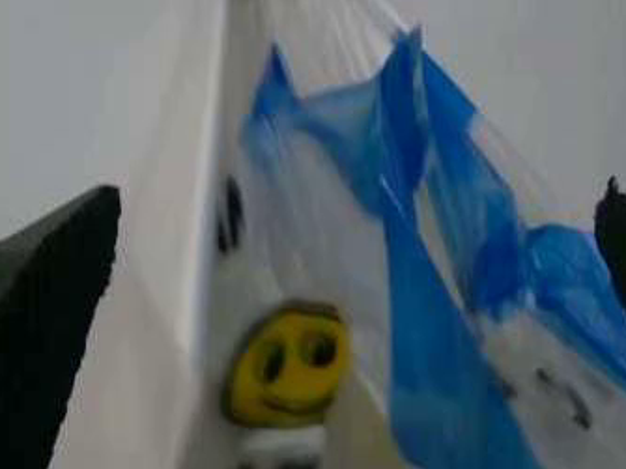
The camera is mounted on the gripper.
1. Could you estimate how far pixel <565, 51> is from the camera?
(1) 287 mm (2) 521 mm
(2) 521 mm
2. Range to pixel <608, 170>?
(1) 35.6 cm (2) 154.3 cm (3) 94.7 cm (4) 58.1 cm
(4) 58.1 cm
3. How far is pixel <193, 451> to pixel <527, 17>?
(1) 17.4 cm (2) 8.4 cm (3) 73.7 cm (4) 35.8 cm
(4) 35.8 cm
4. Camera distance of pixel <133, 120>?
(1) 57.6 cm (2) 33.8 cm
(2) 33.8 cm
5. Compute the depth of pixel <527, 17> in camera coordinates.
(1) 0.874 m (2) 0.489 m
(2) 0.489 m
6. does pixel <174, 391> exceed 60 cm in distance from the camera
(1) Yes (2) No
(2) No
